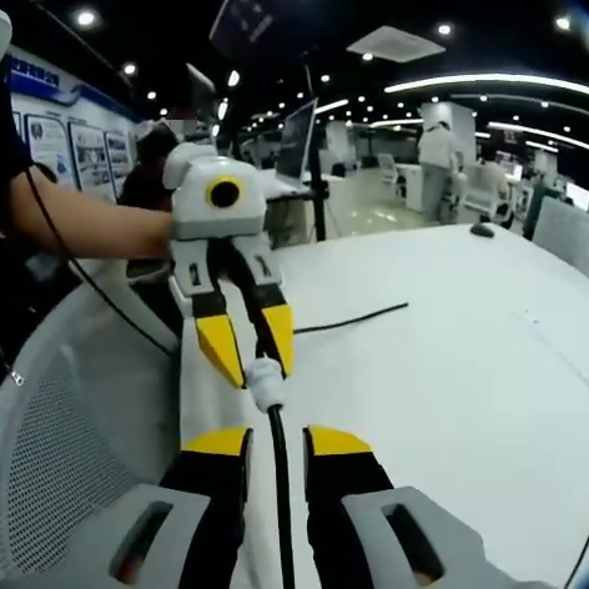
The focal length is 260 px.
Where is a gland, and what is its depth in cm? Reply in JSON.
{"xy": [263, 371], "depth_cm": 14.4}
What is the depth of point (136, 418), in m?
0.241
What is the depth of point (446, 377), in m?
0.264
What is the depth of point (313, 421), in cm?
25.5
